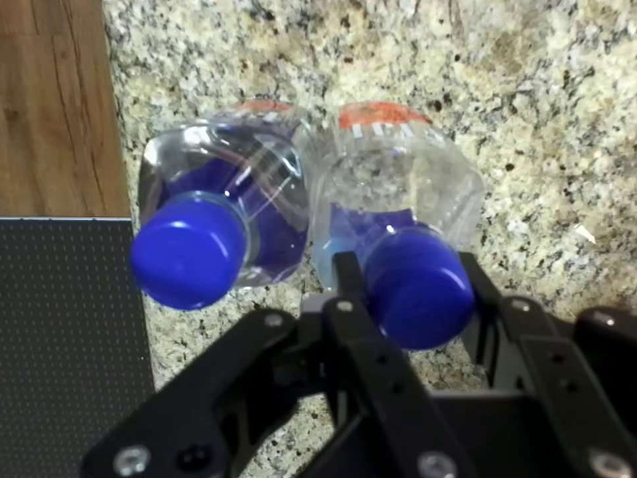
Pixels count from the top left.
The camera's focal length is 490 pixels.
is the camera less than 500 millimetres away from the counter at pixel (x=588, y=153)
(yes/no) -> yes
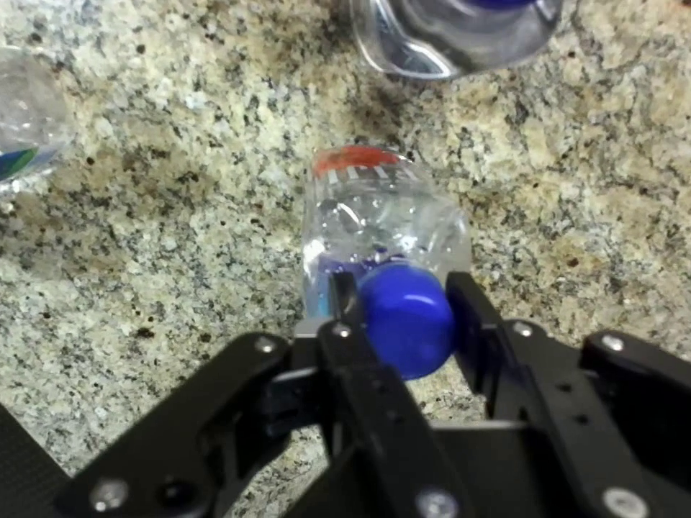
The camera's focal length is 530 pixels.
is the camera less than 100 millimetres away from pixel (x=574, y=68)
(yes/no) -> no
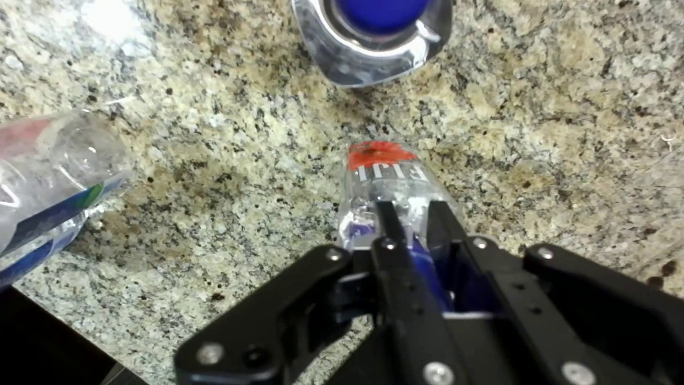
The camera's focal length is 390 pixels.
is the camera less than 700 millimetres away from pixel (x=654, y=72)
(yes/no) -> yes
